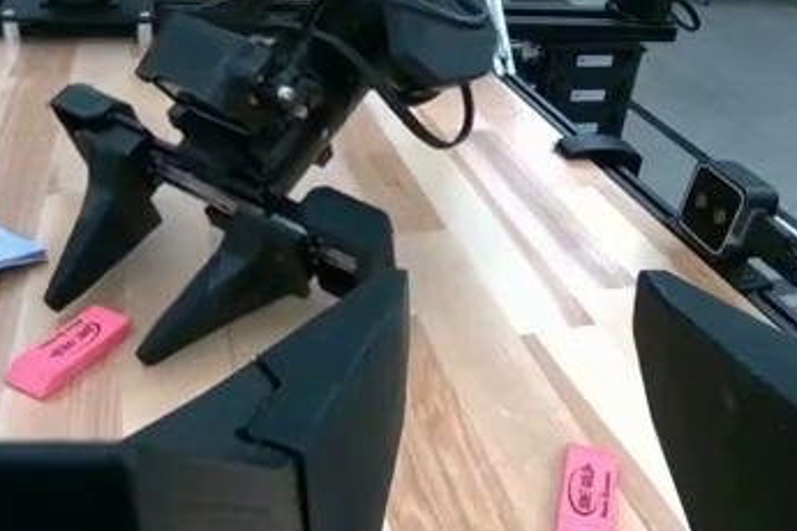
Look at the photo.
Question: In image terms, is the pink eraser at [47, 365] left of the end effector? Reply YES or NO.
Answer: YES

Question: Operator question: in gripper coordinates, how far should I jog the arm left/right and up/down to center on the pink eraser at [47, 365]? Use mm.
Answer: left: 176 mm, down: 117 mm

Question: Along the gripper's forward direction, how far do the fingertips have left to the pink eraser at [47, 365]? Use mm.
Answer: approximately 156 mm

